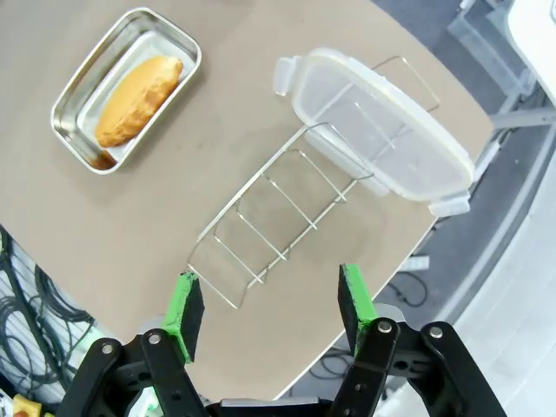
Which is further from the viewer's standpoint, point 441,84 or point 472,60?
point 472,60

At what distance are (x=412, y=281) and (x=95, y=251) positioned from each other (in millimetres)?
1151

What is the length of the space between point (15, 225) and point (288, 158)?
445 mm

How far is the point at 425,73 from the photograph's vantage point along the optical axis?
377 millimetres

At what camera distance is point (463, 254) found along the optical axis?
1191 mm

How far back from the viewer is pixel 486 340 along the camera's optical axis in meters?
0.981

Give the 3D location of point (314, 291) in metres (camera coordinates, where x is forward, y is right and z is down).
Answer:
(0.389, 0.042, 0.099)

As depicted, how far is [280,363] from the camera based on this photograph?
393 millimetres

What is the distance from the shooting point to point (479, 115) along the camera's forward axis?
1.254ft

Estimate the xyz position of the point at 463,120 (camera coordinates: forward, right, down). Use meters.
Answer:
(0.381, 0.256, -0.131)

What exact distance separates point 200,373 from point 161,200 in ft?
0.798

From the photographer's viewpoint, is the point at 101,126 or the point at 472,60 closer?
the point at 101,126

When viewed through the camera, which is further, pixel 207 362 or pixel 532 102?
pixel 532 102

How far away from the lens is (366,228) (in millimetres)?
385

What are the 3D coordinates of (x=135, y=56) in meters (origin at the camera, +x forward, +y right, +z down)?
(0.366, -0.201, -0.215)

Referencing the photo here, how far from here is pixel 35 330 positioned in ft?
1.264

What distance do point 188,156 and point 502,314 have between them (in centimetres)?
127.2

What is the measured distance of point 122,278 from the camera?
1.259 ft

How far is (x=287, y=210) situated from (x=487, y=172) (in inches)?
47.53

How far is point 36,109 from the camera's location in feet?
1.220

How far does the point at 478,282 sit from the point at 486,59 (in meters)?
1.044
